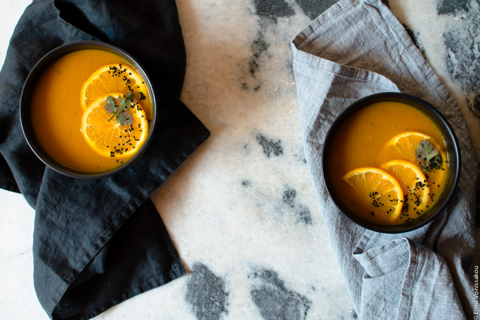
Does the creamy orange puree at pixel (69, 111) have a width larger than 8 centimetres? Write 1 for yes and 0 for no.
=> 1
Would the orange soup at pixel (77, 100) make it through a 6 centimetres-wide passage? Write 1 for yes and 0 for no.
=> 0
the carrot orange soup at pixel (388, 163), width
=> 13.0 centimetres
